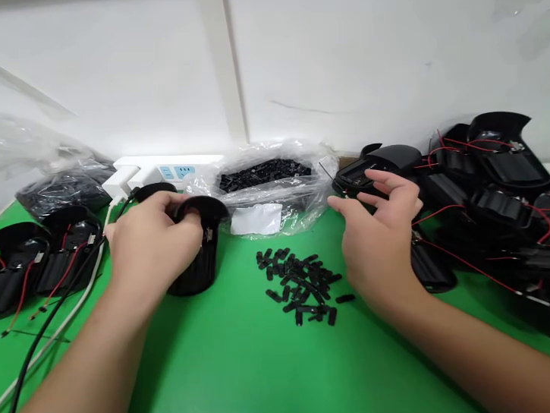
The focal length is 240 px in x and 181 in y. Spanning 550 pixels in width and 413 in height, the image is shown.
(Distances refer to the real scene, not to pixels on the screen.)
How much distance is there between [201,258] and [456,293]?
0.904 feet

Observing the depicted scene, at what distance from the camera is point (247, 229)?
12.94 inches

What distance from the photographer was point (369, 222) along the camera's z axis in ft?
0.66

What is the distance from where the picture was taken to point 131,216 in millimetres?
206

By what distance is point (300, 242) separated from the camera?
0.32 m

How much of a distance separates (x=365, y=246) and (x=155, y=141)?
13.80 inches

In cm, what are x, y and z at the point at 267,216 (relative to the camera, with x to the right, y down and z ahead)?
(-1.2, 1.7, 32.6)

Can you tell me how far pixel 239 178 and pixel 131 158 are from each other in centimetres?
19.4

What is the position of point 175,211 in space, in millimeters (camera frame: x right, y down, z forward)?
(-98, 7, 228)

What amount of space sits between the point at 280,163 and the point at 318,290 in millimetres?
245

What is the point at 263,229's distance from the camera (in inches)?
12.91

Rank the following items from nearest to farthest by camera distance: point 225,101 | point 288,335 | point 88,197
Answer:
point 288,335, point 225,101, point 88,197

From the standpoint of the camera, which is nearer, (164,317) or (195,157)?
(164,317)

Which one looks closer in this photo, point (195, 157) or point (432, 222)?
point (432, 222)

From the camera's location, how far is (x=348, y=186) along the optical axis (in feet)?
1.03

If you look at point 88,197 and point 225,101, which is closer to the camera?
point 225,101

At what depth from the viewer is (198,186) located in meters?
0.29

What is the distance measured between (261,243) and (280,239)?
0.086ft

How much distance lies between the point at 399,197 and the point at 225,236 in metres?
0.21

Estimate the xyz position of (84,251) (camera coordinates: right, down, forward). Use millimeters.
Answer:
(-240, 76, 291)

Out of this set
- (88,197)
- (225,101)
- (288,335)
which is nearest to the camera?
(288,335)

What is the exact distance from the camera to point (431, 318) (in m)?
0.18

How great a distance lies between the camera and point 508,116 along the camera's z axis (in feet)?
1.06
